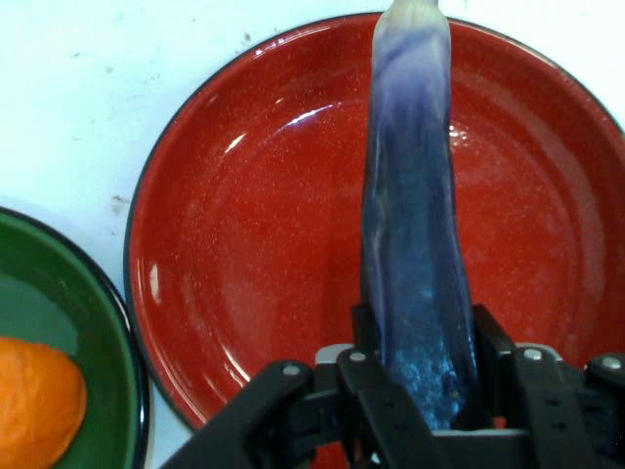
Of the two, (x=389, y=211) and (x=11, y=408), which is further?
(x=11, y=408)

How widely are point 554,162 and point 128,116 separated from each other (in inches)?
9.10

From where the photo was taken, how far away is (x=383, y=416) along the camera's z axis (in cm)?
10.7

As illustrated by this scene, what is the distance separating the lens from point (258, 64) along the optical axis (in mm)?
301

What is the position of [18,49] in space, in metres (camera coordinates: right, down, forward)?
(-0.175, -0.109, 0.353)

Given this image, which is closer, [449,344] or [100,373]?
[449,344]

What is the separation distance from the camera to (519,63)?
300mm

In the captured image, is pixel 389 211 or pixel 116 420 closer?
pixel 389 211

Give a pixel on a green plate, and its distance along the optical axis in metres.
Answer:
(97, 331), 0.277 metres

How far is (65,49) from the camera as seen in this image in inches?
13.83

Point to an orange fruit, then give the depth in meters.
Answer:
[34, 401], 0.248 meters

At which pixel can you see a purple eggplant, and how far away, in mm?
(414, 245), 170 mm

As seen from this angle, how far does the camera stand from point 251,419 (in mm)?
115

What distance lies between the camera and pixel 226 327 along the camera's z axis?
0.949 ft

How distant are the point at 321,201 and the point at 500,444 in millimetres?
212

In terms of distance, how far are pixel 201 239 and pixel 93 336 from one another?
6.9cm

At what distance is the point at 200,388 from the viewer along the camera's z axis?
0.262 m

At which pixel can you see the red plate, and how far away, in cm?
[245, 255], 30.2 cm

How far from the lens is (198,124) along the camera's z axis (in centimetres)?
29.7

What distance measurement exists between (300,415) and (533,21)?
0.298m

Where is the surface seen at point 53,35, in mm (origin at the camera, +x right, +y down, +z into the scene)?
(-155, -118, 355)
